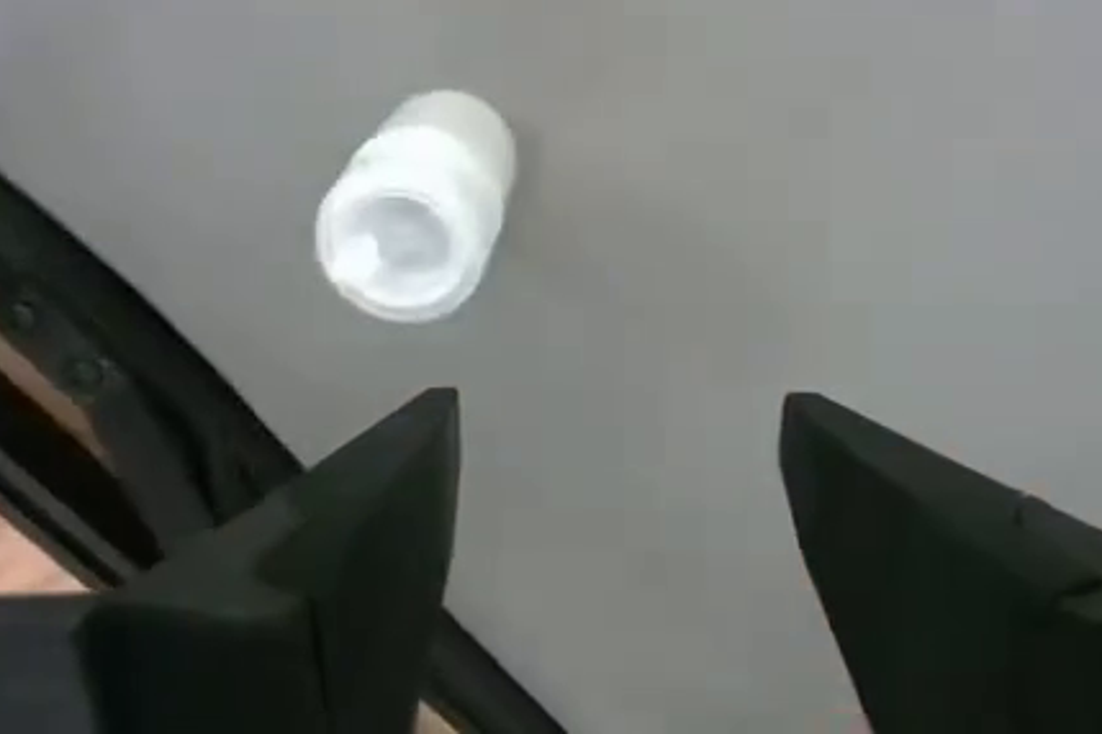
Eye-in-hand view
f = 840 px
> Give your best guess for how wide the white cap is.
approx. 2.9 cm
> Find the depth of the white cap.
approx. 14.4 cm
